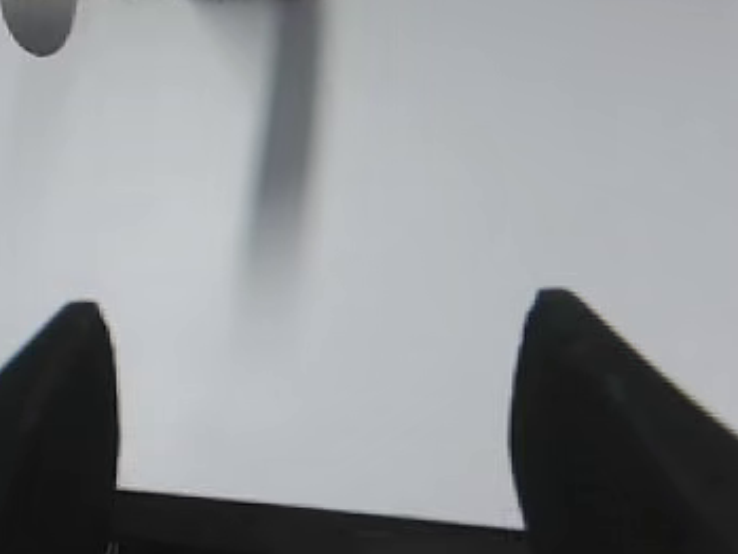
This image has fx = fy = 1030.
Quick one: pixel (261, 407) or pixel (569, 436), which is farther out from the camera?
pixel (261, 407)

Seen from the camera, which is farther off, pixel (49, 22) or pixel (559, 70)?
pixel (559, 70)

Could you estimate how far pixel (100, 411) is from the camera? A rough figure will do.
11 cm

Please tell me the depth of pixel (237, 354) as seen from the camera. A rough figure will do.
36 cm

Estimate the distance from the camera to pixel (618, 428). A rough figure will do.
9 cm

What distance separates pixel (569, 436) from pixel (49, 22)? A rough figure will do.
19 cm

Any idea how far pixel (261, 407) is from pixel (559, 70)? A rough figure will do.
16 cm

